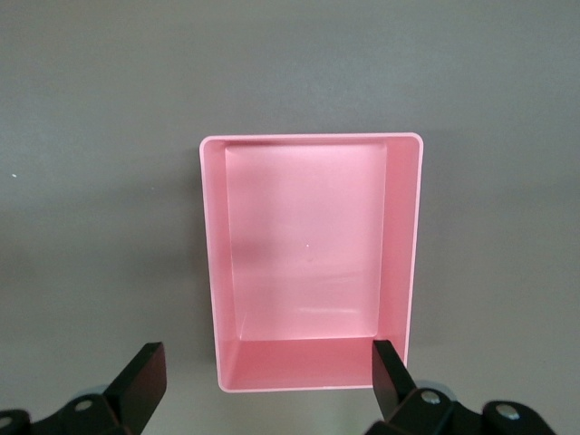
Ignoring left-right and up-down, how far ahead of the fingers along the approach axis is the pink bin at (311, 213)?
0.332 m
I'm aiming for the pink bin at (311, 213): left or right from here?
Right
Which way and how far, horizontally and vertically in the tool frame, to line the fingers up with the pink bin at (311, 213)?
Right: 0.041 m and up: 0.029 m
